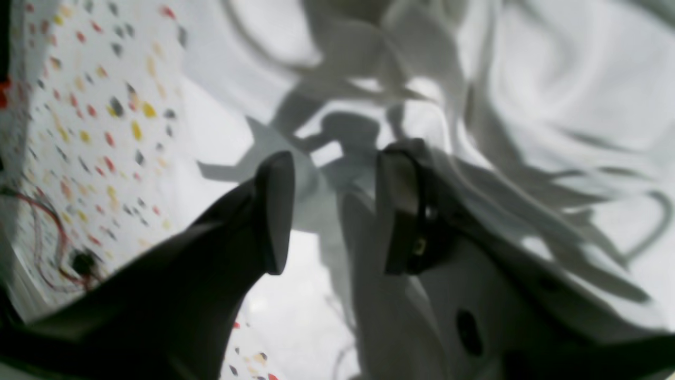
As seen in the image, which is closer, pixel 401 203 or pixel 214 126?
pixel 401 203

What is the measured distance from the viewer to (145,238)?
25.7cm

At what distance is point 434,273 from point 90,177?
311 millimetres

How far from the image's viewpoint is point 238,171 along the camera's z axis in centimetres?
17.7

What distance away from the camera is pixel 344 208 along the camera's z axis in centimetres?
15.5

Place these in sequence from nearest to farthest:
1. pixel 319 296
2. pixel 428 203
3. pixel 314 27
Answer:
pixel 428 203
pixel 314 27
pixel 319 296

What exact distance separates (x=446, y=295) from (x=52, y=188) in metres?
0.405

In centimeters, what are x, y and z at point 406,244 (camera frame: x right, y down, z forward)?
(1.9, 1.5, 8.6)

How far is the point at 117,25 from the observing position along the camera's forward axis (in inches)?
6.87

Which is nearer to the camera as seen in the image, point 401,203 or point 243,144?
point 401,203

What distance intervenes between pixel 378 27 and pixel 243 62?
73 mm

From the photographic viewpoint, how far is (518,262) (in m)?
0.062

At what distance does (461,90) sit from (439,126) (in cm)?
1.6

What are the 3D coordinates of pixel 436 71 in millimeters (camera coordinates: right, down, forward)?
(37, -48, 114)

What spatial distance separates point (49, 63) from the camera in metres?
0.220

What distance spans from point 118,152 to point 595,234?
0.301 metres

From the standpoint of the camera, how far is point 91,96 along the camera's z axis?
213 mm

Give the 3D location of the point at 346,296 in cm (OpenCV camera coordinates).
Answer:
(0.2, 6.3, 17.5)

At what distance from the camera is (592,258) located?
0.111 m

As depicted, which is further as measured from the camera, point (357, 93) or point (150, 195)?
point (150, 195)

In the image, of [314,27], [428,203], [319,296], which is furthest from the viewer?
[319,296]

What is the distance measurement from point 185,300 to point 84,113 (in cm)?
25.4

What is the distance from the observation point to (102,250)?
0.299m
